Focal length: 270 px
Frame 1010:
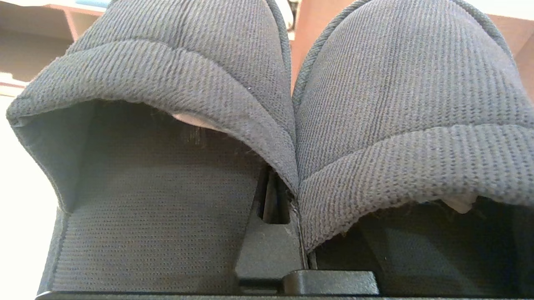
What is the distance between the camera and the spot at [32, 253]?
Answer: 70.2 cm
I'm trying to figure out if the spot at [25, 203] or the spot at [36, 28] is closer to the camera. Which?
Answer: the spot at [25, 203]
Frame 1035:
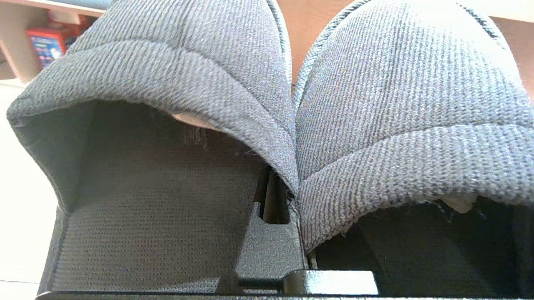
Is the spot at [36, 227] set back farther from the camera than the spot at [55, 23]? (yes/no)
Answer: no
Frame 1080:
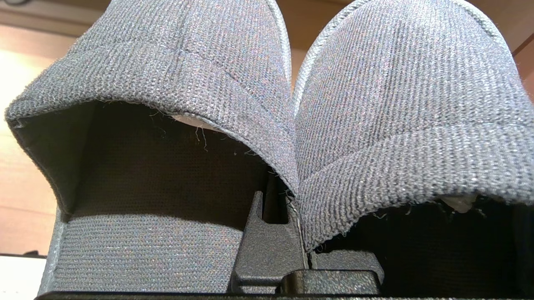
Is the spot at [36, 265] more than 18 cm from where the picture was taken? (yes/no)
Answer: yes
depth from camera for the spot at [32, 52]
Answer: 93.7 cm
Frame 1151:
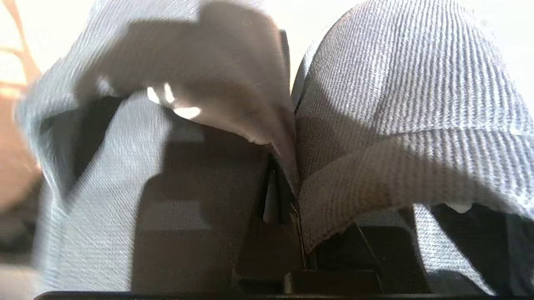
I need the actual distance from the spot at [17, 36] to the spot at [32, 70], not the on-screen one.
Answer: 5.1 cm
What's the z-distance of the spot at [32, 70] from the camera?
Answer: 43.2 cm
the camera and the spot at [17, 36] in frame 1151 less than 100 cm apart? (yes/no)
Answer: yes
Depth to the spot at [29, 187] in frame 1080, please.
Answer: 70.2 cm
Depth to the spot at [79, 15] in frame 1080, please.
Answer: 95.2 cm
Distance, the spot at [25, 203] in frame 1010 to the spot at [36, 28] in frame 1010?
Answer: 116.8 cm
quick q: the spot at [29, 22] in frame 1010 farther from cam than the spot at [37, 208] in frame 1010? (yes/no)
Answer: yes
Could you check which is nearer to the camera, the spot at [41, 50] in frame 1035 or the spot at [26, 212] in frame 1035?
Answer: the spot at [26, 212] in frame 1035
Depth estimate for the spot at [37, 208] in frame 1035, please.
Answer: 80.4 cm
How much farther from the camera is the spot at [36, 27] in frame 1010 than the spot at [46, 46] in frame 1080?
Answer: 48.8 cm
